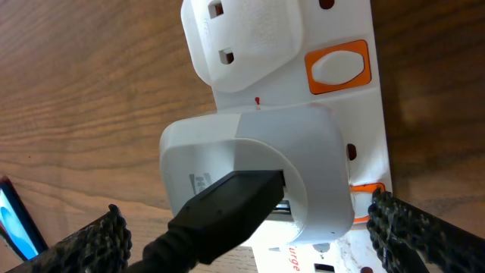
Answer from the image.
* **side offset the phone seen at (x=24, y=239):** Left: 11.1in.
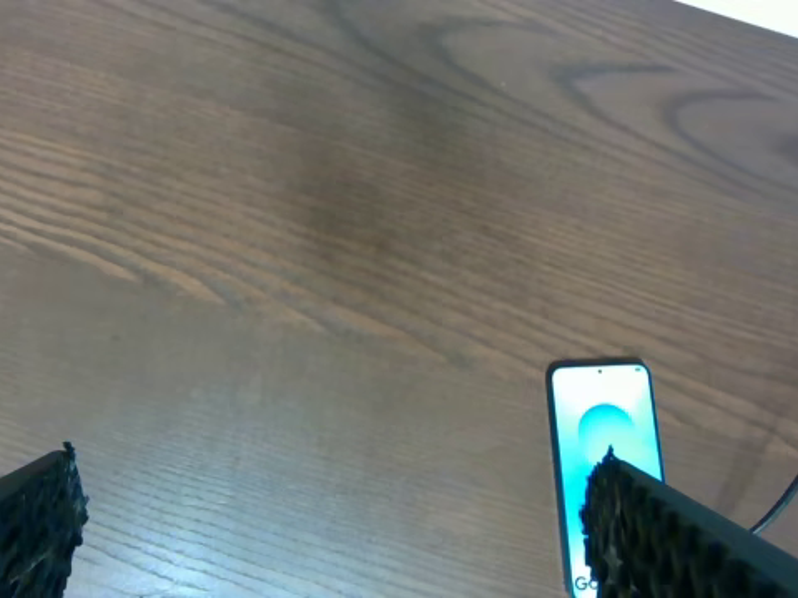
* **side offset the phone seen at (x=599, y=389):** Right: 7.2in.
